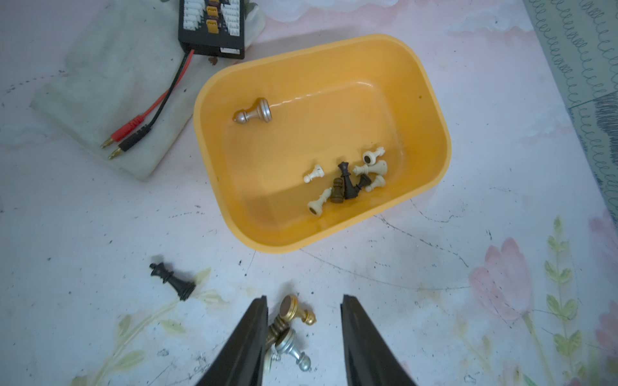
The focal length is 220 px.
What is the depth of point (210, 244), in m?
0.233
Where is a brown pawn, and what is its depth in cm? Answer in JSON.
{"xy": [338, 182], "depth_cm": 25.9}
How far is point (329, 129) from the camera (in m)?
0.273
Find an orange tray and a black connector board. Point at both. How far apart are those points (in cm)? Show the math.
Orange tray: pixel (348, 93), depth ≈ 28.3 cm
Black connector board: pixel (211, 22), depth ≈ 23.1 cm
Gap across the image ≈ 16.5 cm
Depth gap = 28.3 - 23.1 = 5.2 cm
Straight-line distance = √(gap across the image² + depth gap²) = √(16.5² + 5.2²) = 17.3 cm
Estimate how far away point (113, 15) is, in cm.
22.7
